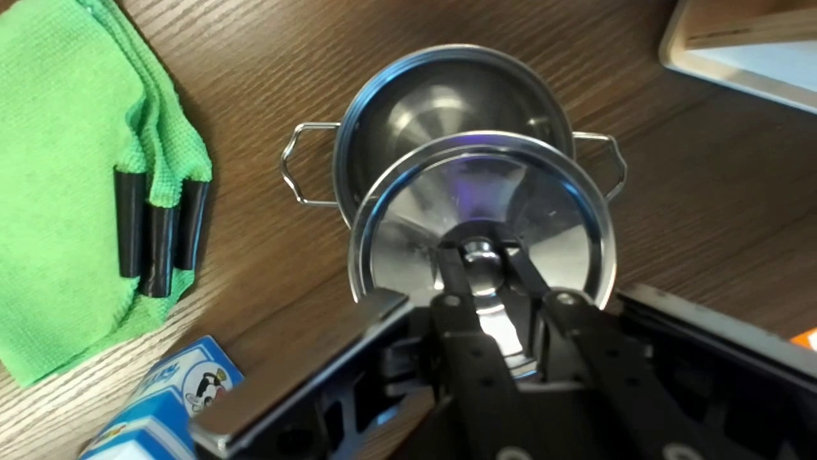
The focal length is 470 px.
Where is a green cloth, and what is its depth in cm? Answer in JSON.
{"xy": [58, 179], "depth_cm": 22.3}
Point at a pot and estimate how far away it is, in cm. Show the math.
Position in the image: (440, 103)
Edges: (285, 146), (567, 118)
Span in pixels = sqrt((567 - 285)**2 + (146 - 118)**2) = 283 px
Actual span ~ 12.9 cm
Distance = focal length * actual span / span in pixels = 470 * 12.9 / 283 = 21.4 cm
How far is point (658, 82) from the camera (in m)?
0.213
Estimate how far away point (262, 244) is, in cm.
24.5
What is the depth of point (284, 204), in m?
0.237
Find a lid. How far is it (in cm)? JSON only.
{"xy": [472, 186], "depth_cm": 17.6}
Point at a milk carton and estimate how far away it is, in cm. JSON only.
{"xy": [160, 403], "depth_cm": 21.2}
